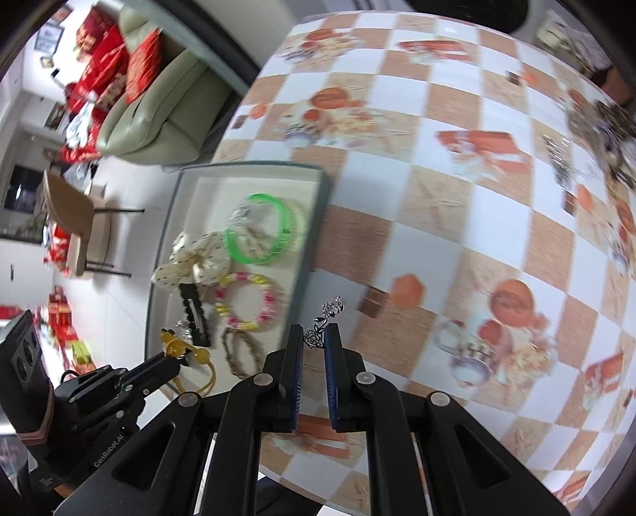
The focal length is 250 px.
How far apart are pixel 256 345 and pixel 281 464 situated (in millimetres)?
161

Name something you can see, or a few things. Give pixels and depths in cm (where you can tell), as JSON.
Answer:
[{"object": "brown braided bracelet", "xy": [238, 353]}, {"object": "small silver ornament", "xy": [326, 317], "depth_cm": 13.2}, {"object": "checkered tablecloth", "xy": [456, 222], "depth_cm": 19.1}]

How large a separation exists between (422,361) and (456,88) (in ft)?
0.997

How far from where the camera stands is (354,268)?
8.83 inches

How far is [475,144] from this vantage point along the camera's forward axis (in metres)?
0.184

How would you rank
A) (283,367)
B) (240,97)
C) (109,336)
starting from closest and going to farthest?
(283,367), (240,97), (109,336)

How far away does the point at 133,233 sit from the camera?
4.475 ft

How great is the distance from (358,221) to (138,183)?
1911mm

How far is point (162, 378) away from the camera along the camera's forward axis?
154 mm

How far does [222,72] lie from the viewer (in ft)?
2.247

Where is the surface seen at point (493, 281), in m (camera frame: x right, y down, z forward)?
(0.161, 0.009, 0.174)

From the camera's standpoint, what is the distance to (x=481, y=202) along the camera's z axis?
0.182m

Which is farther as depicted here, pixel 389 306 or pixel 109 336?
pixel 109 336

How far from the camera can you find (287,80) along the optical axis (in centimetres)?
27.6

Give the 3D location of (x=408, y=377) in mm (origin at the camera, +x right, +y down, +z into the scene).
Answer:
(88, 97, 196)

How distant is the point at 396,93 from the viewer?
0.217 m

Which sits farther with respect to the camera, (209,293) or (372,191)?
(209,293)

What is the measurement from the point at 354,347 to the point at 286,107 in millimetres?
303
